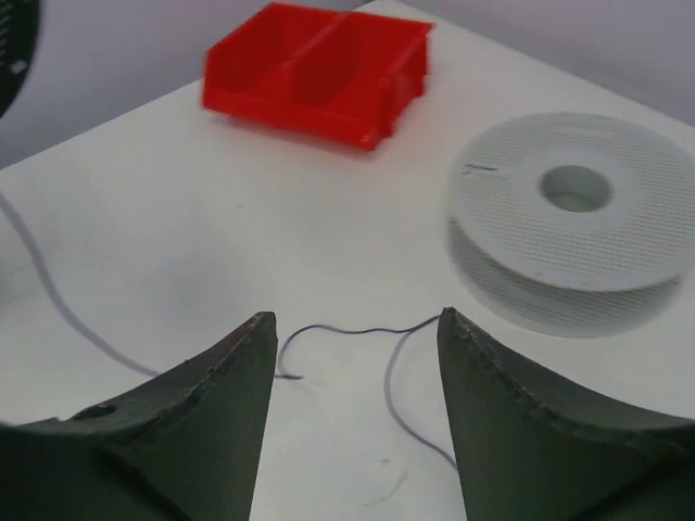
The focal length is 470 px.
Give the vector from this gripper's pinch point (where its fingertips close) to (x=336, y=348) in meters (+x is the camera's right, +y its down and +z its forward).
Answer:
(-0.012, 0.052, 0.229)

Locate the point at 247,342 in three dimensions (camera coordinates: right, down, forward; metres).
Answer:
(-0.024, 0.019, 0.112)

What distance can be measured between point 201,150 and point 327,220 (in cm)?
21.5

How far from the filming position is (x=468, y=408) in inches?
4.22

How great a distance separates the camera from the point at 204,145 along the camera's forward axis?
585 millimetres

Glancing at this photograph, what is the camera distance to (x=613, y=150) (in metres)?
0.381

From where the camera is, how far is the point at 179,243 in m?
0.482

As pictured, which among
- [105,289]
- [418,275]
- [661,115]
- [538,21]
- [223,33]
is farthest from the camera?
[223,33]

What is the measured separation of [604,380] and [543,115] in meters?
0.237

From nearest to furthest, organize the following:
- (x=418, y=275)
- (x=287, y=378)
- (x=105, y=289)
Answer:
(x=287, y=378)
(x=418, y=275)
(x=105, y=289)

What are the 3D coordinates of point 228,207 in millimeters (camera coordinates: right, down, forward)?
(-127, -56, 506)

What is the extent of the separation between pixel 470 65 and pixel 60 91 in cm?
56.4

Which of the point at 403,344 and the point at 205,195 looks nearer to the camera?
the point at 403,344

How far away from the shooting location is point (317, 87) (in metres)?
0.568

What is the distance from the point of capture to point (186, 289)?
0.442 m

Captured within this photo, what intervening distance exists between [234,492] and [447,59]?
0.649 m

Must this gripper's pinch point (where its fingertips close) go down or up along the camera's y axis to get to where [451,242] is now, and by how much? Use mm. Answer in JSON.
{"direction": "up", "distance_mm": 36}

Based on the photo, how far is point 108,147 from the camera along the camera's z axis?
0.616 m

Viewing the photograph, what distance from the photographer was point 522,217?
0.350 m

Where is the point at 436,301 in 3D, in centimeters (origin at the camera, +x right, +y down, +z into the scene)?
(7.5, 3.4, 39.3)

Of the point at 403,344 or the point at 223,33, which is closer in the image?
the point at 403,344

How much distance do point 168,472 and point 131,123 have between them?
0.673 meters

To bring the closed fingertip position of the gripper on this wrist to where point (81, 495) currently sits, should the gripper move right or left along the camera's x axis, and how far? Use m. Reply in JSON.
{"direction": "left", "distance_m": 0.032}

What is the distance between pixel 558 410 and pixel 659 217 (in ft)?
1.075

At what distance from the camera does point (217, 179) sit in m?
0.539

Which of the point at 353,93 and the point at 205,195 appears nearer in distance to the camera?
the point at 205,195

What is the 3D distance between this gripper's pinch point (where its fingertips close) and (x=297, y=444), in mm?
220
